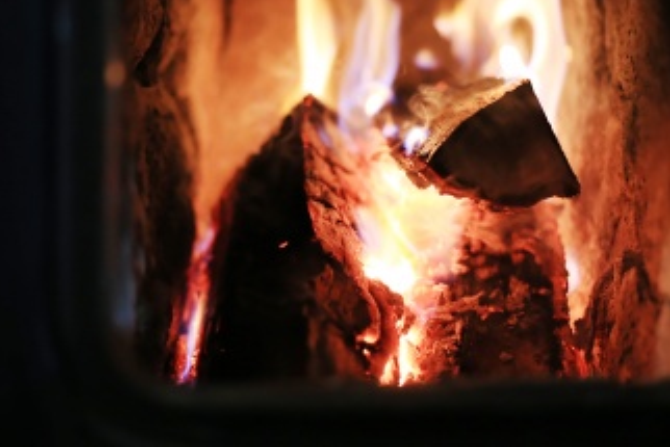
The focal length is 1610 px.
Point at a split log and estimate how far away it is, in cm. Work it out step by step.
Position in the image: (296, 267)
Endpoints: (292, 377), (306, 98)
Size in pixels = √((306 - 292)² + (377 - 98)²) = 279 px
Real size ≈ 17.0 cm
Distance from the camera = focal length · real size / size in pixels = 1610 · 17.0 / 279 = 98.1 cm
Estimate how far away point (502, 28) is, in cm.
108.6
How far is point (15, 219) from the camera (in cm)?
75.7
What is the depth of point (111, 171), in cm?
75.9
